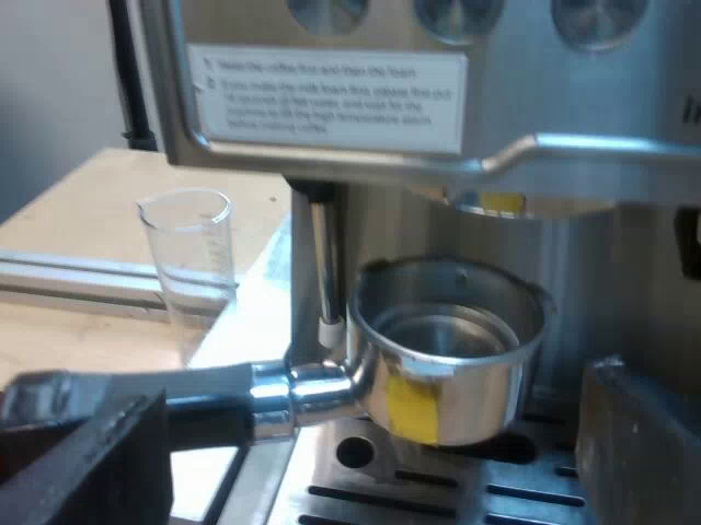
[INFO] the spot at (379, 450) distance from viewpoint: 0.322 metres
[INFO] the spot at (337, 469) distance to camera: 0.313 metres
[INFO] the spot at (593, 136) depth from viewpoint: 0.164 metres
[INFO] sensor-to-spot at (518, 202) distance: 0.196 metres
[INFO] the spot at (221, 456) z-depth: 0.327 metres
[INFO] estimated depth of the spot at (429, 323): 0.233 metres
